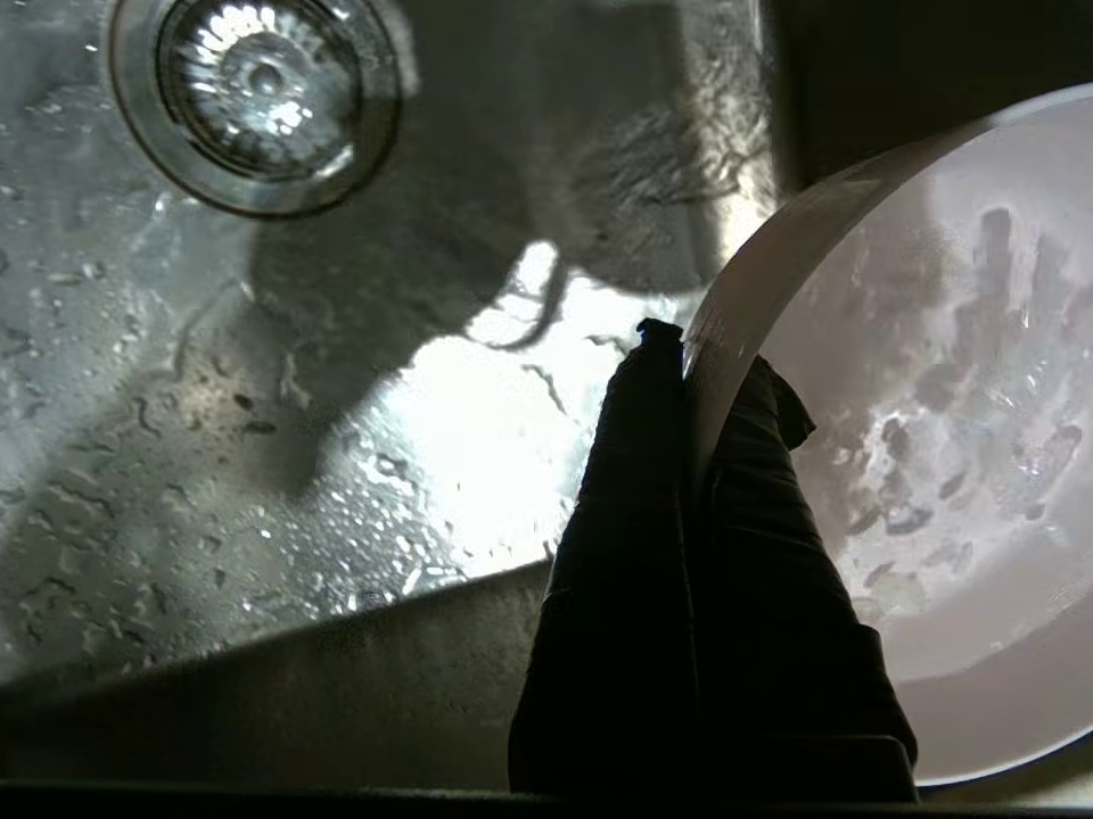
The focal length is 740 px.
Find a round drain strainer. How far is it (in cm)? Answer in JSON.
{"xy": [256, 87], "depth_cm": 30.8}
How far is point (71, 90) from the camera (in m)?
0.293
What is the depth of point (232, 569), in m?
0.380
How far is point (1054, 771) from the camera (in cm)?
24.3
